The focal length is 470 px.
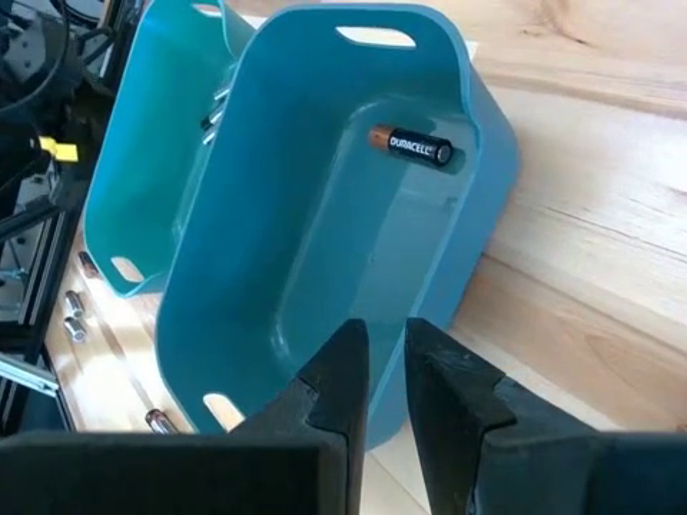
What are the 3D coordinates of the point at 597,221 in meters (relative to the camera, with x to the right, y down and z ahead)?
(0.102, -0.015, 0.187)

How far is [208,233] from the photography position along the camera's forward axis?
266mm

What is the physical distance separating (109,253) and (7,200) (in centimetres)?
74.9

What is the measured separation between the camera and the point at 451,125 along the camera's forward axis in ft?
0.788

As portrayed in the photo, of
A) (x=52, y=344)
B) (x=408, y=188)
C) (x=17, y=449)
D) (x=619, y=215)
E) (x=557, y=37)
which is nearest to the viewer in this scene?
(x=17, y=449)

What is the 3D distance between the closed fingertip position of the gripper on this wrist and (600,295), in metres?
0.117

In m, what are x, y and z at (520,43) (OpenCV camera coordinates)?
(0.084, -0.102, 0.222)

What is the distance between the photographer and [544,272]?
7.82 inches

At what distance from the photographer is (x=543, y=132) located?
0.684 ft

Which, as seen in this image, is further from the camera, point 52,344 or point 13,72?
point 52,344

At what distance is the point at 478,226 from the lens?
0.649ft

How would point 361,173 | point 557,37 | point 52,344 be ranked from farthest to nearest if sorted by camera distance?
point 52,344, point 361,173, point 557,37

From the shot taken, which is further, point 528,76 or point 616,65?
point 528,76

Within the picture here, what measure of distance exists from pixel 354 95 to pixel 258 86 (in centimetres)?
5.6

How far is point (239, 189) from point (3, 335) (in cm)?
60.9

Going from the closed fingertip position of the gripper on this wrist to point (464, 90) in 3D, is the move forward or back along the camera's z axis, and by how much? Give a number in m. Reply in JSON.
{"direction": "forward", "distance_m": 0.040}

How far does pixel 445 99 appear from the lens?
23.4 cm

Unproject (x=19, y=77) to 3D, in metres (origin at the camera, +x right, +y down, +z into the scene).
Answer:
(-0.263, -0.146, 0.372)

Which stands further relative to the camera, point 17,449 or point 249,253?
point 249,253

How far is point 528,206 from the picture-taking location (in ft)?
0.682

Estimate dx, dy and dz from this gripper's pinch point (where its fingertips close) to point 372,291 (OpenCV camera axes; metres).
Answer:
(0.007, -0.001, 0.150)

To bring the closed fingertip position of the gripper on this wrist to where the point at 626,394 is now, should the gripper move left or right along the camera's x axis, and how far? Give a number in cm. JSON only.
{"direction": "right", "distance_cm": 9.5}

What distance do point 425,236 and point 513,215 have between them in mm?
46

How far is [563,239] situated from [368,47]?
12.4 centimetres

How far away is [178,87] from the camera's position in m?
0.381

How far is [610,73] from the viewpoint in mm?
192

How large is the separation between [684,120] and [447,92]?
9.8 centimetres
